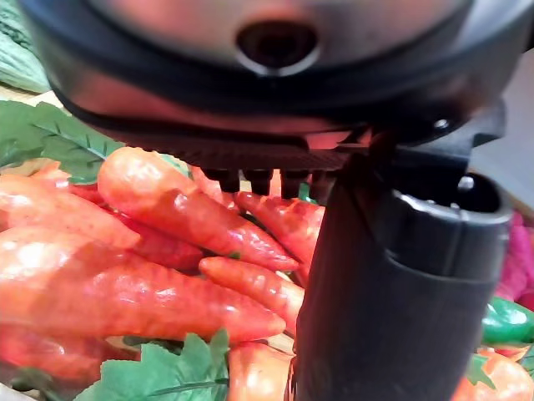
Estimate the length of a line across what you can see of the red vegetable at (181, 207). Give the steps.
Physical span ≈ 12.2 cm
Opposite edges: (104, 162), (287, 270)
Span in pixels = sqrt((287 - 104)^2 + (270 - 162)^2) = 212 px
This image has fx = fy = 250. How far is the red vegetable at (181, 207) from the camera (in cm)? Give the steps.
Distance = focal length * physical span / span in pixels = 250 * 12.2 / 212 = 14.4 cm
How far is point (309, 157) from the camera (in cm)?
6.7
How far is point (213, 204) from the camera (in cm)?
15.4
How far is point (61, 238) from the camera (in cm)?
11.3
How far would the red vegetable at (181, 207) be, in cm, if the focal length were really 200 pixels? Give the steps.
Distance = focal length * physical span / span in pixels = 200 * 12.2 / 212 = 11.5 cm
